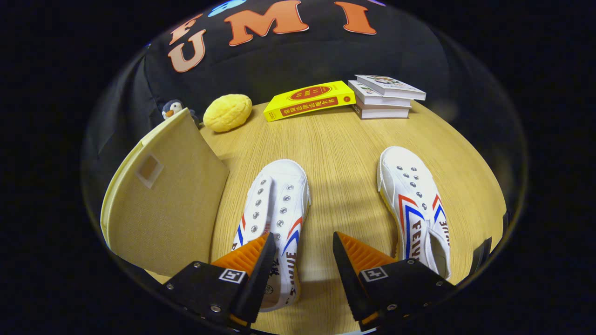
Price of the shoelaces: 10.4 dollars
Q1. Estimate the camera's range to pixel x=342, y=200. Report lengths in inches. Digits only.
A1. 8.3

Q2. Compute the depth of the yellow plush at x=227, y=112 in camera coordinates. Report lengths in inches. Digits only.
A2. 15.2

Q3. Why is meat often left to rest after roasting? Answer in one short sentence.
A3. Resting helps the meat keep its juices when it is sliced.

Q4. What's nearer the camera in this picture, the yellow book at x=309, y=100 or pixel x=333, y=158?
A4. pixel x=333, y=158

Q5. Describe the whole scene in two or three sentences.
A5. A fisheye camera looks over a light wood-grain tabletop, with two black and orange gripper fingers at the bottom edge. A pair of white canvas shoes with red and blue stripes sits in front, and a beige box-like object stands on the left. At the back are a penguin toy, a lumpy yellow object, a yellow book-like item and a small white stack, with large letters on a dark backdrop.

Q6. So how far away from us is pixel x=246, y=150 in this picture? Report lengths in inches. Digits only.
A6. 13.8

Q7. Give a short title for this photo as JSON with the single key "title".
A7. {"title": "Robot Gripper Facing Items on a Wooden Table"}

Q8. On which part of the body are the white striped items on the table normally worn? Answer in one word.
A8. Feet

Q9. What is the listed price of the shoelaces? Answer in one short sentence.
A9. The shoelaces cost 10.4 dollars.

